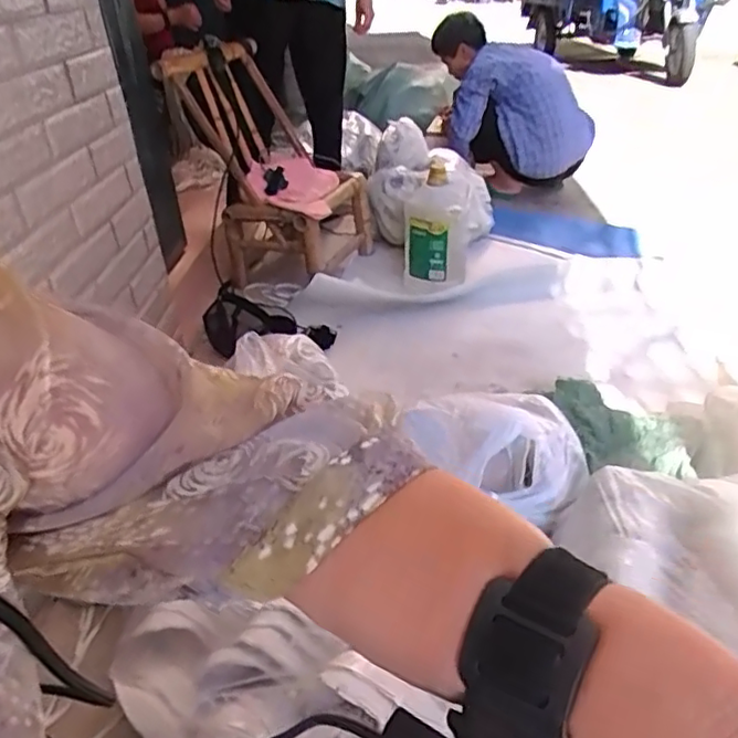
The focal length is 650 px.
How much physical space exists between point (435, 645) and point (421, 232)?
1.550 m

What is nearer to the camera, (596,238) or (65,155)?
(65,155)

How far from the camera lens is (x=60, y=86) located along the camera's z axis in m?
1.017

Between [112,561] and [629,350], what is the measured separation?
1410mm

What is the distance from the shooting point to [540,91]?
2.295m

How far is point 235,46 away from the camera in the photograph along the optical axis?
1.797 metres

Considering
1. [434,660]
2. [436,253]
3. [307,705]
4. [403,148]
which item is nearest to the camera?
[434,660]

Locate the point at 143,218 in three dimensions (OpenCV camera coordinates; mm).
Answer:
(-467, -311, 1343)

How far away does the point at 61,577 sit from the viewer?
0.819 ft

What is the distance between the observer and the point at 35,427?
0.632 feet

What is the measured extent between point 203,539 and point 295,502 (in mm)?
42

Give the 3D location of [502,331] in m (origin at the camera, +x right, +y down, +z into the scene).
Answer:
(0.330, -0.092, 1.614)

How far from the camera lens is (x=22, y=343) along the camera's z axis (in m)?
0.195

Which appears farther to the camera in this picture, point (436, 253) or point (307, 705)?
point (436, 253)

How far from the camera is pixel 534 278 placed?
5.889ft

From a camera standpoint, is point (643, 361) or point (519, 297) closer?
point (643, 361)

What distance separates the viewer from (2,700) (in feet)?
0.687

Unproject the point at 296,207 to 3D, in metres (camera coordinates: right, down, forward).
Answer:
(-0.187, -0.418, 1.678)

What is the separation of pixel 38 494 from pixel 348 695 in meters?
0.509

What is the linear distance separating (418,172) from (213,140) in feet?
1.853

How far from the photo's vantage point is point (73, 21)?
1.065m

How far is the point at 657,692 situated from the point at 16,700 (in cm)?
19.9

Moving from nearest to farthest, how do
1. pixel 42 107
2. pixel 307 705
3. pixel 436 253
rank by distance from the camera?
pixel 307 705 < pixel 42 107 < pixel 436 253
